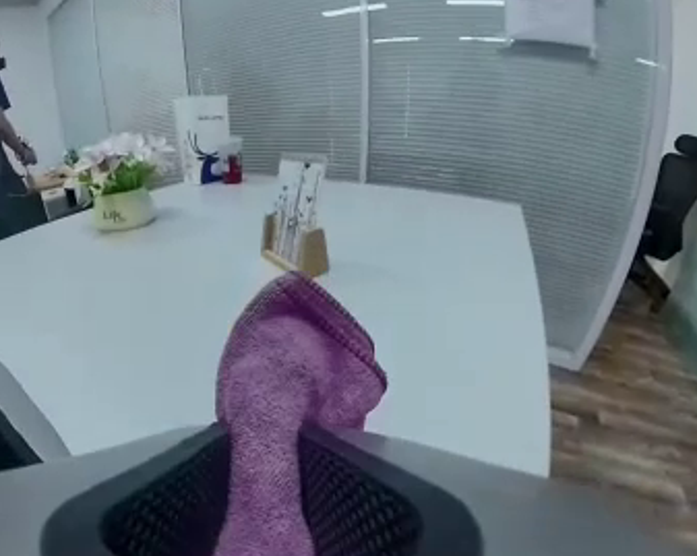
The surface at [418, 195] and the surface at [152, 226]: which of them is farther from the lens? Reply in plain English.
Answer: Farther: the surface at [418, 195]
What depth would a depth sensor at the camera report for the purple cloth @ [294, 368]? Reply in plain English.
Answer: The purple cloth @ [294, 368] sits about 11.4 cm away.
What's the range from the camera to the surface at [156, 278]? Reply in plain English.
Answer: That's 35.2 cm.
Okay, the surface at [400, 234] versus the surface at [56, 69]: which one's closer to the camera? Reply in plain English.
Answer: The nearer one is the surface at [400, 234].
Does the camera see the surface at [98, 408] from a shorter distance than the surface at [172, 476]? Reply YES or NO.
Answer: NO
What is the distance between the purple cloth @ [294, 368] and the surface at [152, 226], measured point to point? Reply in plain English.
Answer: They're about 57.2 cm apart.
